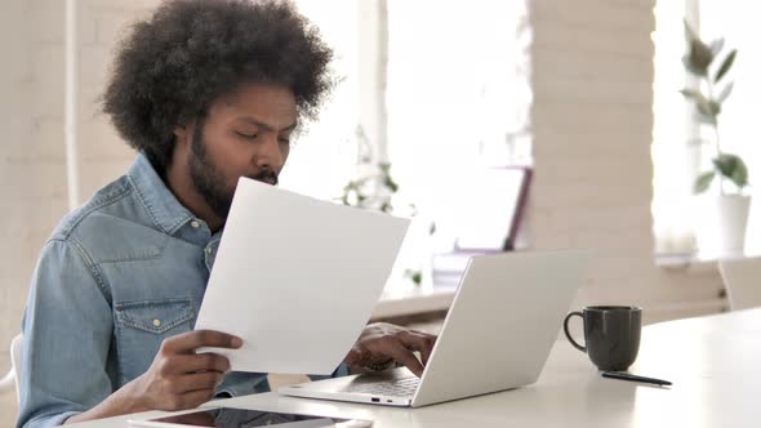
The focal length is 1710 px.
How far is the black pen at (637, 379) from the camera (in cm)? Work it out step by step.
Edges: (601, 373), (673, 383)
Actual span across the view ≈ 10.4 cm
Span in pixels = sqrt((673 - 601)^2 + (383 - 373)^2) = 73 px
Distance from the camera = focal length * actual span / span in pixels = 1710 * 10.4 / 73 = 243.6 cm
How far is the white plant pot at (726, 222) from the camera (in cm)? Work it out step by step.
Edges: (724, 194), (724, 257)
Actual span across the view ≈ 21.8 cm
Span in pixels = 257 - 194 = 63 px
Distance from the camera = focal length * actual span / span in pixels = 1710 * 21.8 / 63 = 591.7 cm
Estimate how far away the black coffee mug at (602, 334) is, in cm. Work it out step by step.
Edges: (563, 331), (641, 331)
Actual span across the view ≈ 11.6 cm
Span in pixels = 641 - 563 = 78 px
Distance from the camera = focal length * actual span / span in pixels = 1710 * 11.6 / 78 = 254.3 cm
